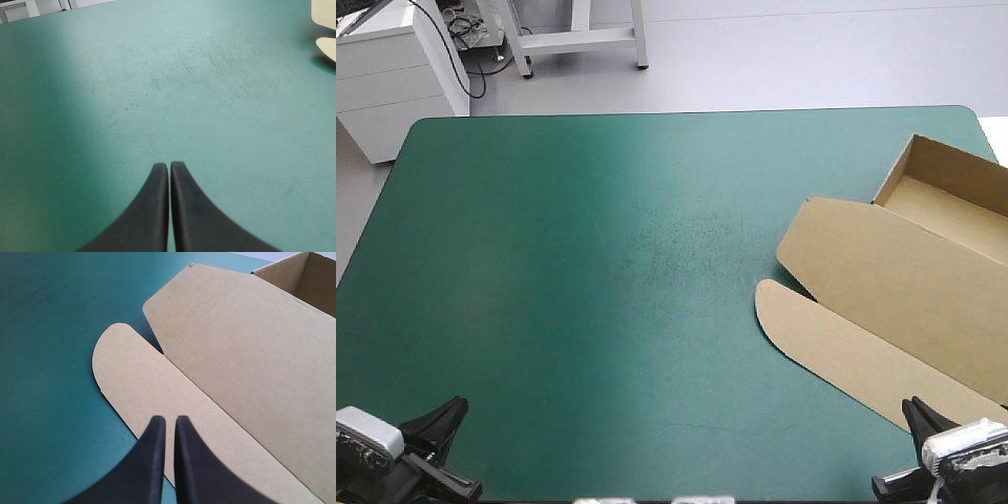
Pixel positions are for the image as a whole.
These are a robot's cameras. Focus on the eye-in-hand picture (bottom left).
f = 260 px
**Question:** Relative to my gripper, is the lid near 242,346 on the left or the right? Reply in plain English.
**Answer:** In this image, the lid near 242,346 sits on the gripper's right.

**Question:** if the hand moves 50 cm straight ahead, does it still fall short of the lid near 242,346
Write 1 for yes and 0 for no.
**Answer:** 0

